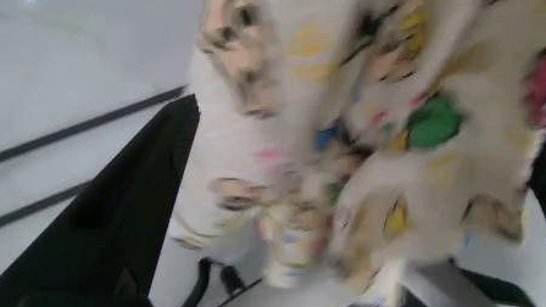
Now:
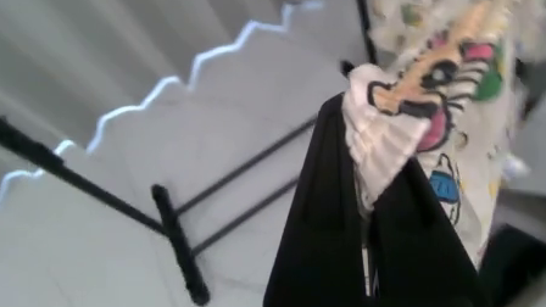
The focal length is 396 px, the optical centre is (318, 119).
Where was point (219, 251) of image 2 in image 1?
[10, 239]
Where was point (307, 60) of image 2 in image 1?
[203, 8]
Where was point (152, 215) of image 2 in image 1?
out of view
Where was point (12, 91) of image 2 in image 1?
out of view
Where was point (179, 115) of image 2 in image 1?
[3, 32]
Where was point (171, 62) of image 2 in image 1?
out of view
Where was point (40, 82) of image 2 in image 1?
out of view
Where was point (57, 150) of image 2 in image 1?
out of view
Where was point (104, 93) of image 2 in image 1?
out of view
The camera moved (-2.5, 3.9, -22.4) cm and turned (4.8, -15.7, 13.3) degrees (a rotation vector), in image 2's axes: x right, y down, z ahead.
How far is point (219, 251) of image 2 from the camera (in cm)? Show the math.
Same point in image 1: (10, 239)
Lens distortion: small
With the camera's turn undone = (10, 239) rotated by (-4.8, 15.7, -13.3) degrees = (182, 305)
Parallax in y = 305 - 251 = 54 px
Pixels from centre = 305 - 119 = 186 px
Depth = (focal length × move down - pixels from centre × move ahead) / parallax = (396 × 3.9 - 186 × (-22.4)) / 54 = (1544.4 - (-4166.4)) / 54 = 5710.8 / 54 = 105.8 cm
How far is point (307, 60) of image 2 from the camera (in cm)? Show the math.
Same point in image 1: (203, 8)
Lens distortion: small
With the camera's turn undone = (203, 8) rotated by (-4.8, 15.7, -13.3) degrees = (298, 62)
Parallax in x = 298 - 307 = -9 px, too small to triangulate
Depth by eye ≈ 139.8 cm
